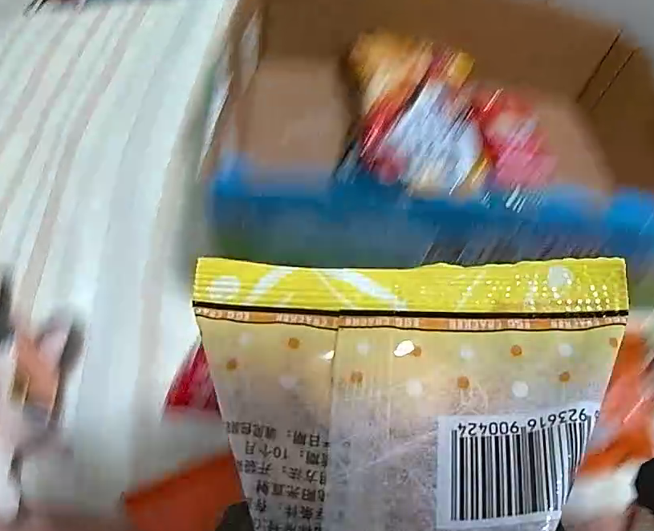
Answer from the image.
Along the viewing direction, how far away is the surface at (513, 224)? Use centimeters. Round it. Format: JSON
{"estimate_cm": 24}
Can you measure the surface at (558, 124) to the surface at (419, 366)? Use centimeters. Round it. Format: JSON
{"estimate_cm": 43}
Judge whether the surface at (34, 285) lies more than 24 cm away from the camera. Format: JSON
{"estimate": true}
